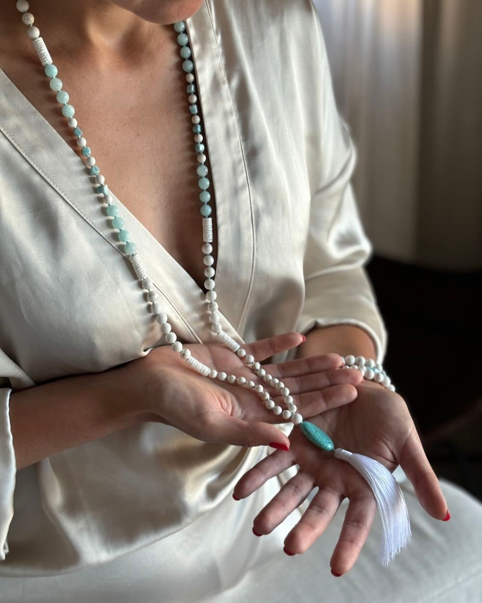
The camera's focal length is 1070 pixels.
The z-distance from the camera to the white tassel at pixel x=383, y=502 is seven hundred fifty-two millimetres.
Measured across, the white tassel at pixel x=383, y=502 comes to twenty millimetres.
